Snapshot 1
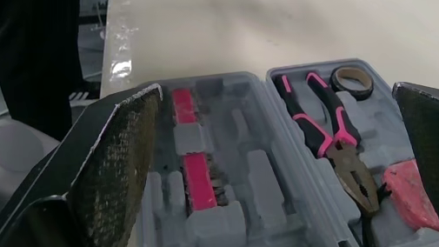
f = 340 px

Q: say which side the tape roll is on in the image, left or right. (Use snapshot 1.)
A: right
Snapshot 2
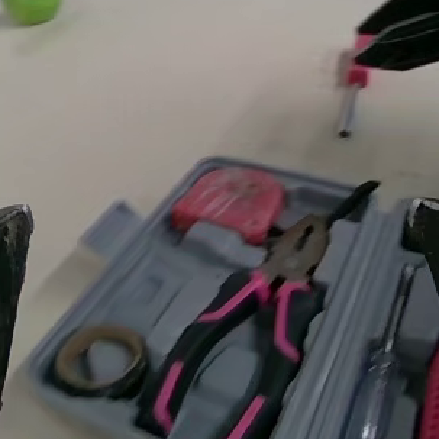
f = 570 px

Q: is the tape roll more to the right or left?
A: left
